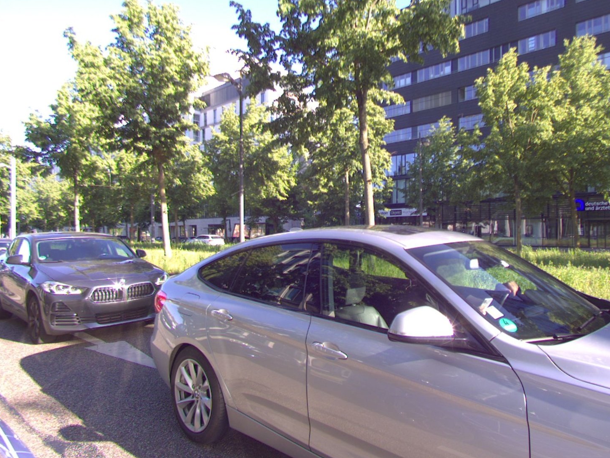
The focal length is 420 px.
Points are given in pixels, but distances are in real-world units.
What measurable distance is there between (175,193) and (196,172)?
8.66 ft

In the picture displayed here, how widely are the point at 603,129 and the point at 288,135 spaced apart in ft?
71.6

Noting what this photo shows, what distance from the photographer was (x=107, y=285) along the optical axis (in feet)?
19.3

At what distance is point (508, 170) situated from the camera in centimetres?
1761

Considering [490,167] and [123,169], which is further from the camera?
[123,169]

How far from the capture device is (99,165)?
23.3 metres

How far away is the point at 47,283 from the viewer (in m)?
5.89

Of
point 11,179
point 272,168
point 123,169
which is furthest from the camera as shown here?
point 123,169

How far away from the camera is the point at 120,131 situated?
1692 centimetres

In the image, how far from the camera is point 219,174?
30984 millimetres

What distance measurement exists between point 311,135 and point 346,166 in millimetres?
14021

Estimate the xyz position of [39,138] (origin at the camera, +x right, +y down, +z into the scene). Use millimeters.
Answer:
(-13765, -4576, 22897)

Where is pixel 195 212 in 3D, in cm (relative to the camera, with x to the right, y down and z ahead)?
(-1543, -230, 6099)

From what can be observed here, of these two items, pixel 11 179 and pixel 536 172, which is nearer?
pixel 536 172

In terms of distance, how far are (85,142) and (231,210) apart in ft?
92.8

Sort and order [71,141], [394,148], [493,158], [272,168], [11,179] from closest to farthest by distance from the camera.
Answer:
[493,158], [71,141], [272,168], [11,179], [394,148]

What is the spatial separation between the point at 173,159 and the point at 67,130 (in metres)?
9.87

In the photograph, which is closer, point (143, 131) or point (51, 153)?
point (143, 131)

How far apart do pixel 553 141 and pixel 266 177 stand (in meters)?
19.2

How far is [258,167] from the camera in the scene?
98.3 feet

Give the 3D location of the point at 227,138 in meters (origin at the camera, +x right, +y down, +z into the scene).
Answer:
(-5.81, -6.61, 32.06)

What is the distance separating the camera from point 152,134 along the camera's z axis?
16291mm

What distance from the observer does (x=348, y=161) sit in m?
23.6
